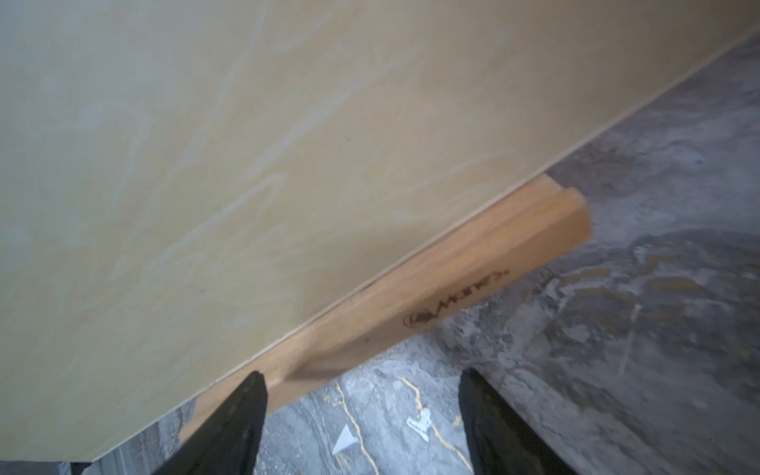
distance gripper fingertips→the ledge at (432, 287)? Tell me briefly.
4 cm in a straight line.
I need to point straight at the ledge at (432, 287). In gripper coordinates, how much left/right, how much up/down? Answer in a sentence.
Move 2 cm to the right and 4 cm up.
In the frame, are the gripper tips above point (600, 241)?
No.
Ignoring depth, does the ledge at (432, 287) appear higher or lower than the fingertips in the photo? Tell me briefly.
The ledge at (432, 287) is higher in the photo.
